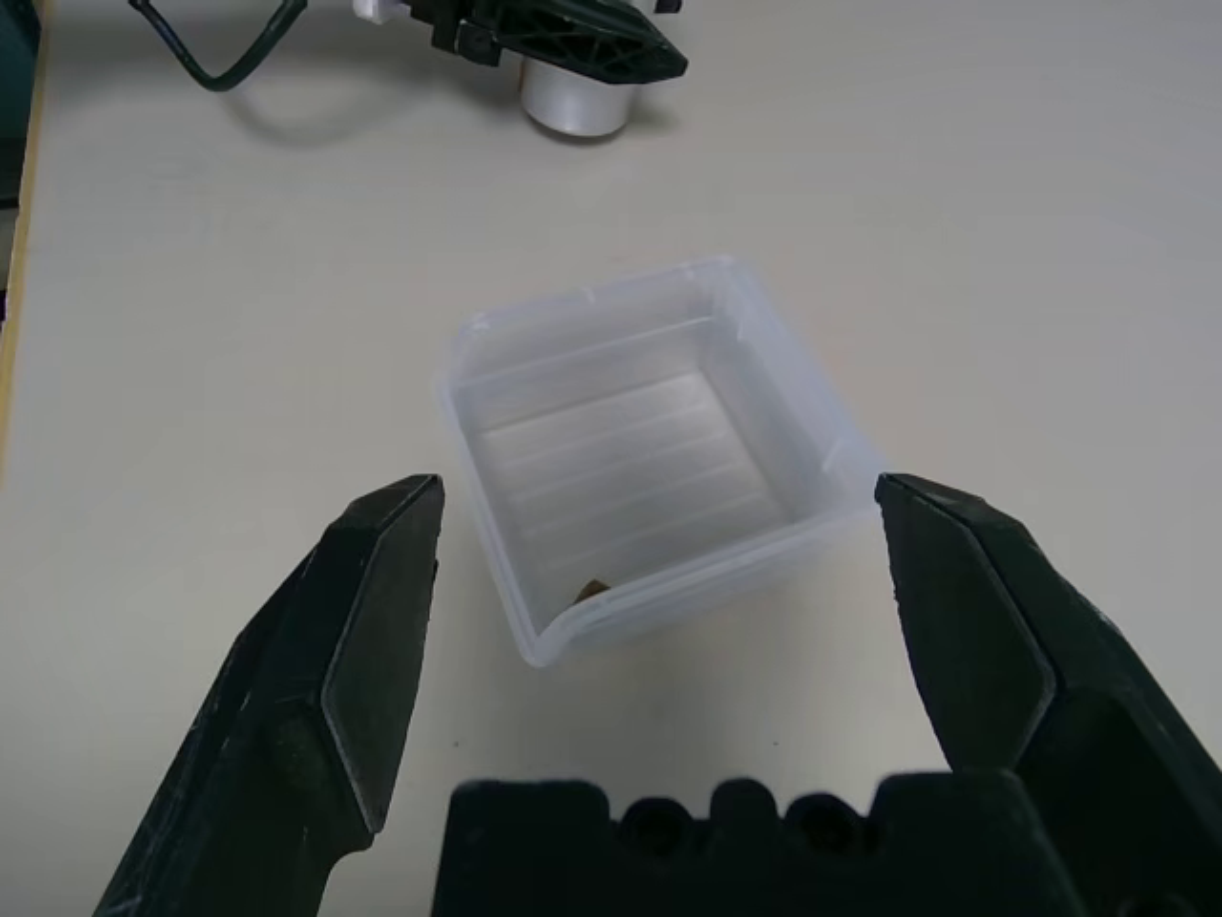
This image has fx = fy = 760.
(1) To grasp the bottle, what opening width is needed?
Solution: That'd be about 25 millimetres.
(2) What would a ruler say the bottle is, lengthwise?
Solution: I'd say 49 millimetres.
(3) Depth estimate for the bottle, please.
Solution: The camera is 321 millimetres from the bottle.
